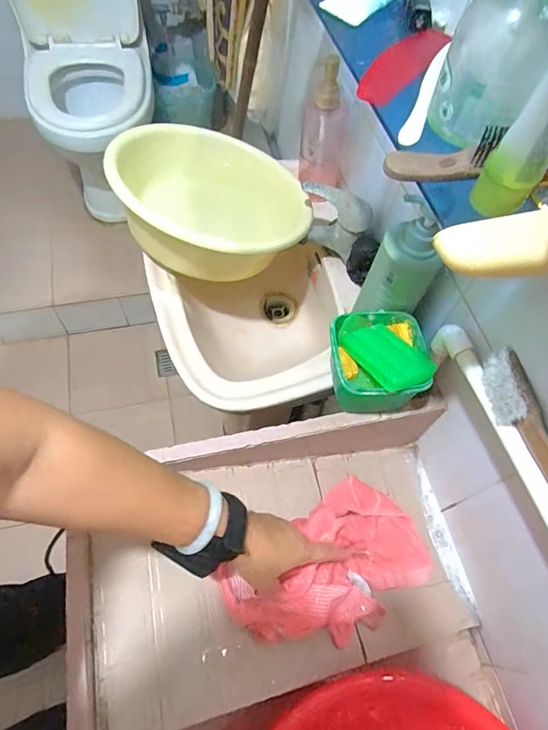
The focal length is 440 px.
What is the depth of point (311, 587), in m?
0.51
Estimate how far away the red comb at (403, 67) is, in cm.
43.5
